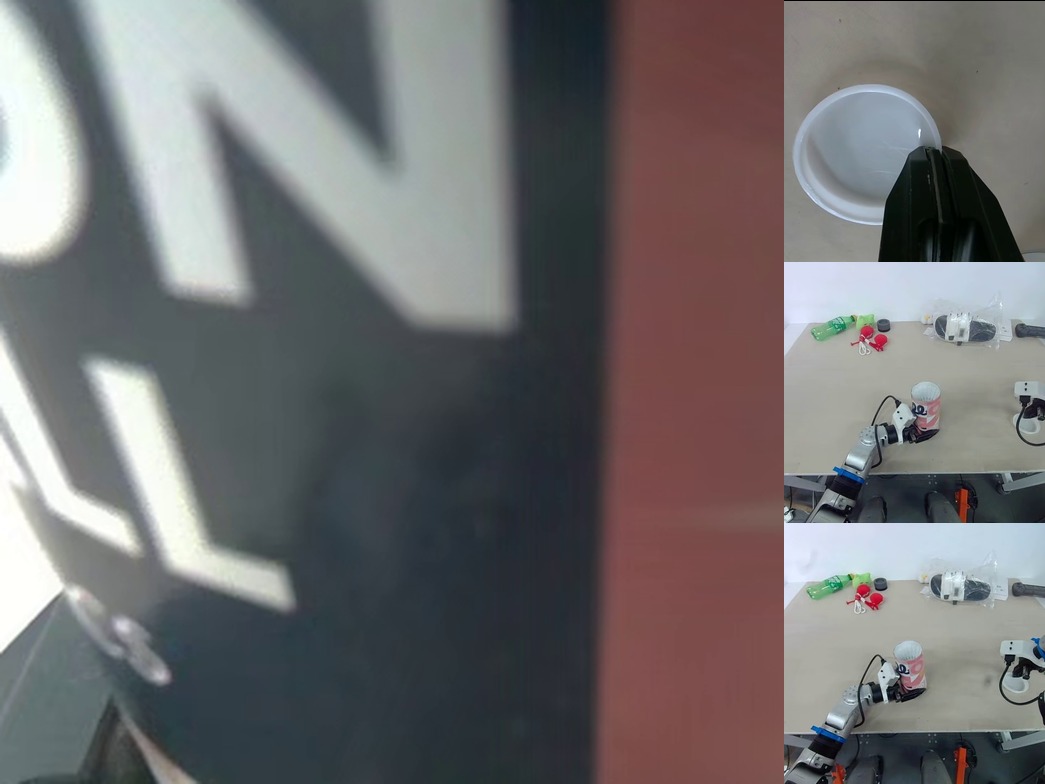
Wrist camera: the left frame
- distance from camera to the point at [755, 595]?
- 1.6 inches
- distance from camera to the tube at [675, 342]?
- 1.4 inches
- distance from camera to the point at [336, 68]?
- 1.4 inches
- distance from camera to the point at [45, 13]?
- 1.5 inches
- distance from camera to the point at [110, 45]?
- 1.5 inches
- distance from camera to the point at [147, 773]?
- 2.5 inches
